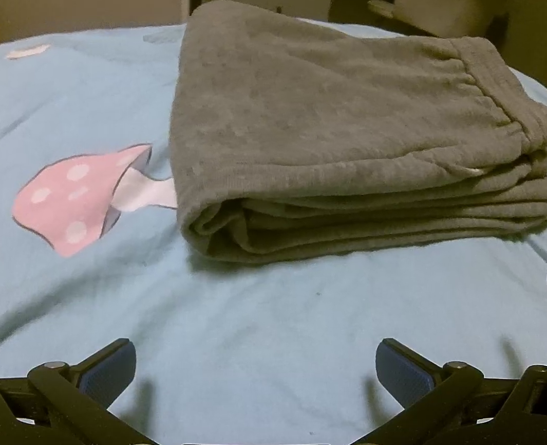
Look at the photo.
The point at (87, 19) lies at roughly 1.480 meters from the camera.
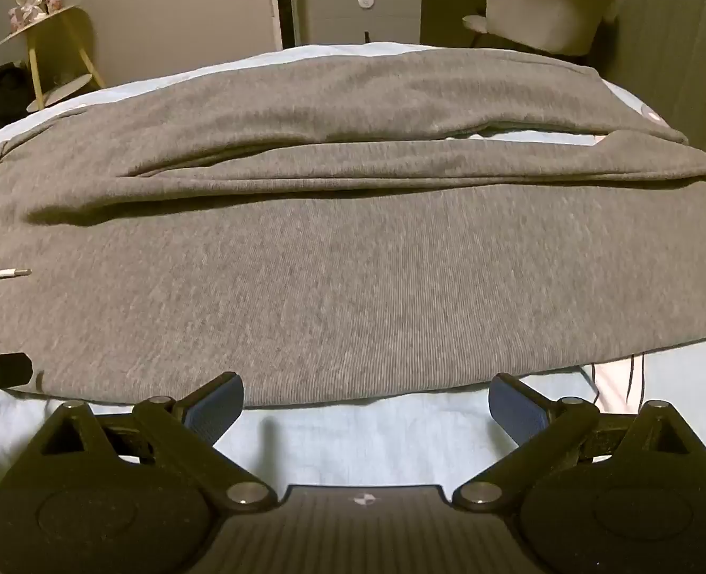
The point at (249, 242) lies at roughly 0.245 meters from the camera.
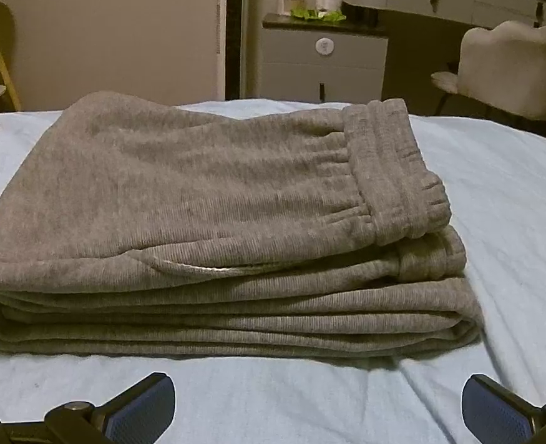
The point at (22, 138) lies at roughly 0.534 meters from the camera.
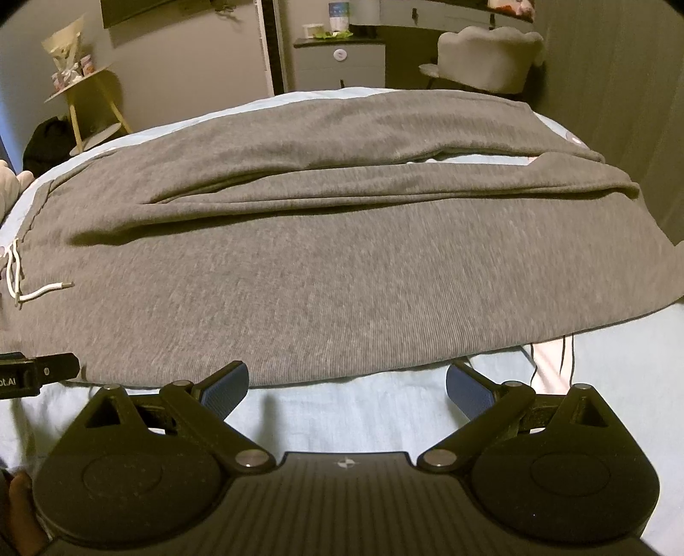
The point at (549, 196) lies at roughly 0.281 meters from the camera.
